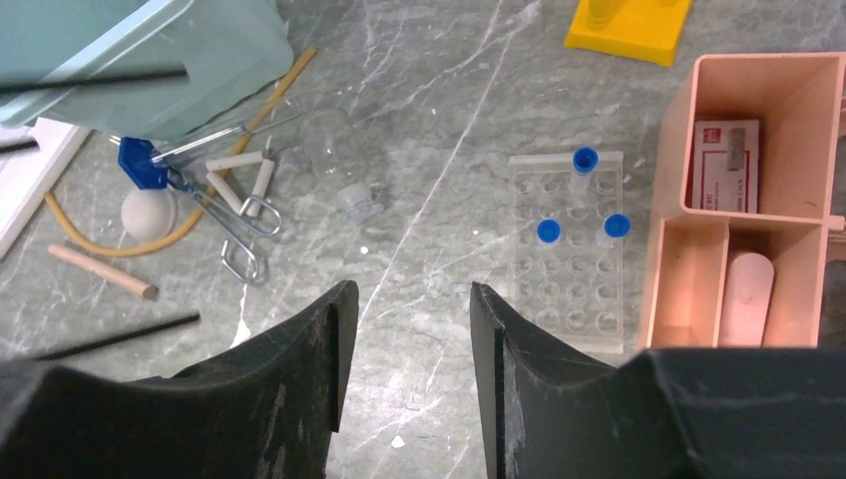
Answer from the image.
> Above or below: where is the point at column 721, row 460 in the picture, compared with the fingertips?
Below.
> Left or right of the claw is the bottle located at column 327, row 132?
Left.
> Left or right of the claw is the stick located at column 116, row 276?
Left.
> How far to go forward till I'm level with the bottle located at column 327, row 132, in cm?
23.9 cm.
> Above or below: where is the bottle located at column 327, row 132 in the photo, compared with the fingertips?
Above.
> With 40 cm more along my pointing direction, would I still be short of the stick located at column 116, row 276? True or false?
False.
